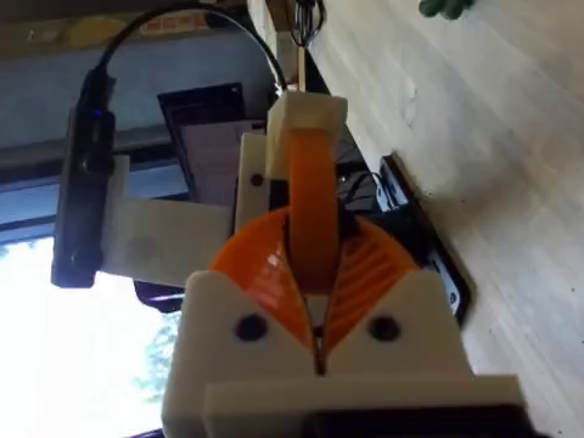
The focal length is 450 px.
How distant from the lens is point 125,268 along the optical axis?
29.2 cm

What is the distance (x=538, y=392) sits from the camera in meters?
0.31

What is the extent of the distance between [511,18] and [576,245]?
0.15 meters

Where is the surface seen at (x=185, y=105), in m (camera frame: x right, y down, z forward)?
(-0.489, -0.525, 2.065)

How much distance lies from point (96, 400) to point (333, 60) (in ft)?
9.05

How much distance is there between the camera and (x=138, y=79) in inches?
133.44

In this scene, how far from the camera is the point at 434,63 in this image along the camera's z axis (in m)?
0.39

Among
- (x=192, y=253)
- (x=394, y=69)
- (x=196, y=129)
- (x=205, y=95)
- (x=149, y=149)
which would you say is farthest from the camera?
(x=149, y=149)

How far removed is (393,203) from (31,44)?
344.4 centimetres

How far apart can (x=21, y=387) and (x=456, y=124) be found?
3168 mm

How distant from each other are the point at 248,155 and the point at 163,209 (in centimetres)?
6.8

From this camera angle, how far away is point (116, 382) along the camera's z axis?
2.83 m

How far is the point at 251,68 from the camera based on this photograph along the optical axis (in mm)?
3464

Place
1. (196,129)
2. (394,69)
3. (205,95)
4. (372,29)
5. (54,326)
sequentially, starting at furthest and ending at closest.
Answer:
(54,326), (205,95), (196,129), (372,29), (394,69)

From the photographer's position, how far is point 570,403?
0.28 m

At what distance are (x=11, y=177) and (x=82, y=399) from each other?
1916mm

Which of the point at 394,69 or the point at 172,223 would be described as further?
the point at 394,69

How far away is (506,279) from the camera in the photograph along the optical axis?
329 mm

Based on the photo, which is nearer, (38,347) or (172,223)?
(172,223)

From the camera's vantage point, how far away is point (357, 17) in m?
0.57

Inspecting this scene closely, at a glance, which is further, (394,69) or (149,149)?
(149,149)

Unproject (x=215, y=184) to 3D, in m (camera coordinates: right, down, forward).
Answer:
(-0.228, -0.105, 1.349)

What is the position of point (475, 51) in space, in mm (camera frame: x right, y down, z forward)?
(136, -124, 323)
